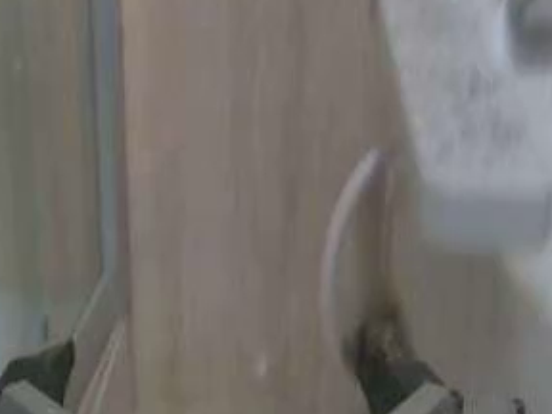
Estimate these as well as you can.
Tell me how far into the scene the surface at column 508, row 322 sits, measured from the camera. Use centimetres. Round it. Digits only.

38

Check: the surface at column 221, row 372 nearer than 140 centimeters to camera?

yes

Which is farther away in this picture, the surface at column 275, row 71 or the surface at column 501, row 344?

surface at column 275, row 71

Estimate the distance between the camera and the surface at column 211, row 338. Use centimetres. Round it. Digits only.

81

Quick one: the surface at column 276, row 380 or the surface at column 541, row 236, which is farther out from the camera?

surface at column 276, row 380

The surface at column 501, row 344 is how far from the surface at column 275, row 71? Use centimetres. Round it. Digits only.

43

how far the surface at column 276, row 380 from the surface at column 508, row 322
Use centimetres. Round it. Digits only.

48

